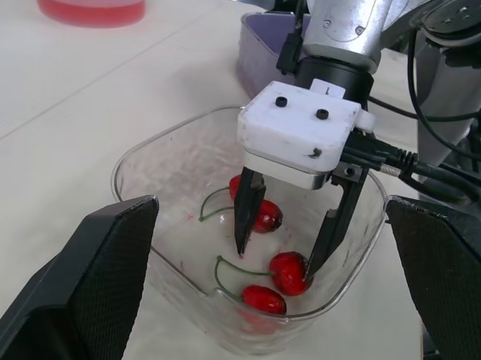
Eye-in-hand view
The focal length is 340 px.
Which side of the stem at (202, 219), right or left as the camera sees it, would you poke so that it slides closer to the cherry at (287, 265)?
Left
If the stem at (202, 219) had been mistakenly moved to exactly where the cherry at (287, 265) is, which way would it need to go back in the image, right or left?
Left
